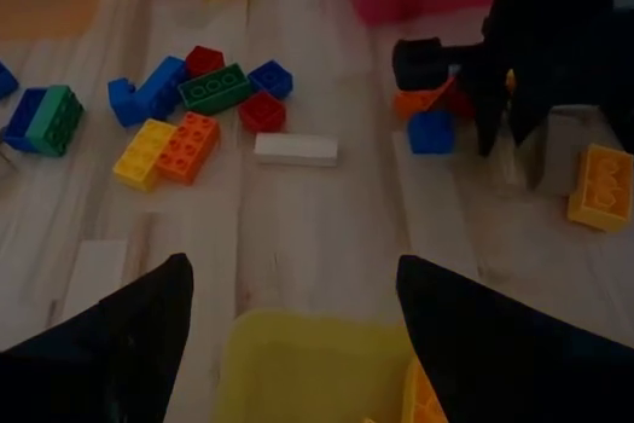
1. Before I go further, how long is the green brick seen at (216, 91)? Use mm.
65 mm.
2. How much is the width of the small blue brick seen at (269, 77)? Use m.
0.039 m.
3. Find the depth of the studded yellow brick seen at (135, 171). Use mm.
335 mm.
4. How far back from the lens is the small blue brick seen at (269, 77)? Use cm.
37.6 cm.
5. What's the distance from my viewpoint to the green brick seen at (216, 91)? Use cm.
37.5 cm.
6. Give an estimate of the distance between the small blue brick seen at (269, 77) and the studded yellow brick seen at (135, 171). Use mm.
154 mm.
